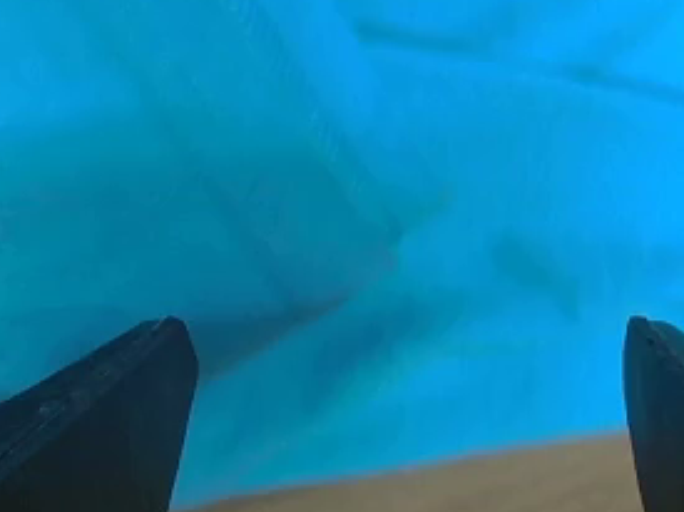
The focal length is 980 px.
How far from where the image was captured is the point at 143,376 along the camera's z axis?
0.439 ft

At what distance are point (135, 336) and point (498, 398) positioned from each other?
0.098 meters

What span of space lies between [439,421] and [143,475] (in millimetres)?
89

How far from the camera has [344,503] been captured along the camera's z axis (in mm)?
210

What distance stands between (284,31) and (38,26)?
3.9 cm

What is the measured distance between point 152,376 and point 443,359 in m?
0.081

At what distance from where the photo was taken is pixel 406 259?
0.193m

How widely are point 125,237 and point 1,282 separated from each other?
0.021 meters

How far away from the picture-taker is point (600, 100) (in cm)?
19.5

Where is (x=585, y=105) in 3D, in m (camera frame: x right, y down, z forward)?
(0.050, -0.031, 0.195)

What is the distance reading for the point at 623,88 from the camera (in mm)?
196

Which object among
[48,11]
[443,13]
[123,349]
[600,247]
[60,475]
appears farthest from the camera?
[600,247]

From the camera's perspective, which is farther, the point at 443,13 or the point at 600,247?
the point at 600,247

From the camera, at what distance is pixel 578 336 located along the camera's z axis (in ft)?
0.699

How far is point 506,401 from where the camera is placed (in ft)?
0.699

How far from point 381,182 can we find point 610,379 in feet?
0.254

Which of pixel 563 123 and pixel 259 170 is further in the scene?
pixel 563 123

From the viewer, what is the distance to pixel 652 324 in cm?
14.4

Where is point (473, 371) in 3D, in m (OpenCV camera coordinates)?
(0.028, 0.025, 0.207)

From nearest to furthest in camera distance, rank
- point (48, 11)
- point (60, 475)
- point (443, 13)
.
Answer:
point (60, 475) < point (48, 11) < point (443, 13)

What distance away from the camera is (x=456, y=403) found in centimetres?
20.9

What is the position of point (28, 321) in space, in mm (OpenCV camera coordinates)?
(-51, 11, 167)

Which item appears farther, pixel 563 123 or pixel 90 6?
pixel 563 123
